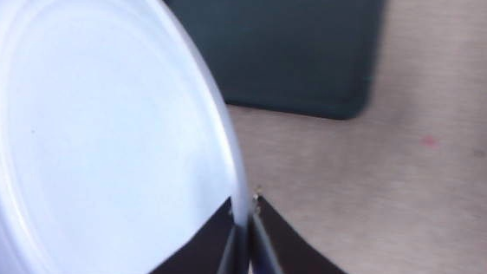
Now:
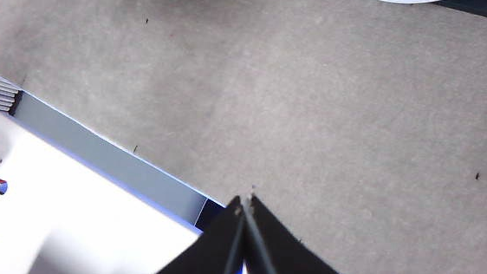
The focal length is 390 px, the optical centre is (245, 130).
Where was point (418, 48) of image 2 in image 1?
[260, 155]
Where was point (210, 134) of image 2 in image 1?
out of view
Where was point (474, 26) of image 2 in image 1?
[305, 127]
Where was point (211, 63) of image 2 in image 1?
hidden
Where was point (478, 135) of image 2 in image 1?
[331, 235]
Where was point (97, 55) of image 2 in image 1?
out of view
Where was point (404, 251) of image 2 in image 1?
out of view
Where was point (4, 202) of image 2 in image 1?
out of view
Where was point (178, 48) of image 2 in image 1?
hidden
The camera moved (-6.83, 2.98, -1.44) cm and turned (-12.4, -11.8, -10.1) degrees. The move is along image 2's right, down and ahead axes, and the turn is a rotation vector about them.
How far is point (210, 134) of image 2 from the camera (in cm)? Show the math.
Match in image 1: out of view, so can't triangulate
Depth ~ 42.6 cm
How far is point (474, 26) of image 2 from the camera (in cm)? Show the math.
Match in image 1: (305, 127)
Lens distortion: small
With the camera's turn undone = (305, 127) rotated by (12.4, 11.8, 10.1) degrees = (401, 58)
Shift in x = 401 - 474 = -73 px
Pixels from centre = 401 - 245 = 156 px
Depth = (focal length * move right - pixels from centre * move ahead) / shift = (390 * (-6.83) - 156 * (-1.44)) / (-73) = (-2663.7 - (-224.64)) / (-73) = -2439.06 / (-73) = 33.4 cm
